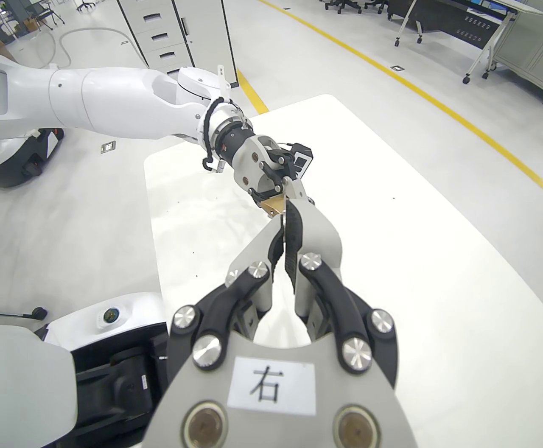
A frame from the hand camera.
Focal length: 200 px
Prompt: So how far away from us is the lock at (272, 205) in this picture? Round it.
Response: 0.26m

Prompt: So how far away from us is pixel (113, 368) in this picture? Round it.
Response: 0.66m

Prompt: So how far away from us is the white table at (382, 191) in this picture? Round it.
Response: 0.43m

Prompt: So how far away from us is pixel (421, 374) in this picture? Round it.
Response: 0.27m

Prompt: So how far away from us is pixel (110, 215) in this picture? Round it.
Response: 1.51m

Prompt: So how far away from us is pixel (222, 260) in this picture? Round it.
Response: 0.39m

